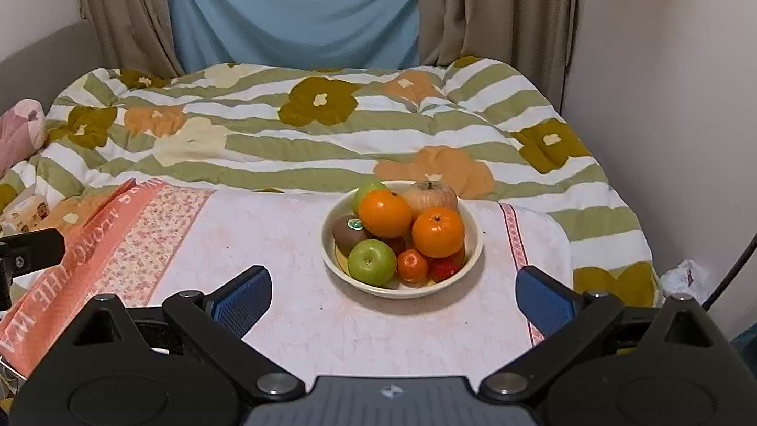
How wide is the green apple at x=371, y=262, so I know how far to open the claw?
Answer: The estimated width of the green apple at x=371, y=262 is 0.052 m.
How far away from the viewer does the green apple at x=371, y=262 sit?
Answer: The green apple at x=371, y=262 appears at a camera distance of 0.406 m.
Determine whether the kiwi at x=348, y=231 or the bowl at x=398, y=291 is closer to the camera.
Answer: The kiwi at x=348, y=231 and the bowl at x=398, y=291 differ in depth, and the closer of them is the bowl.
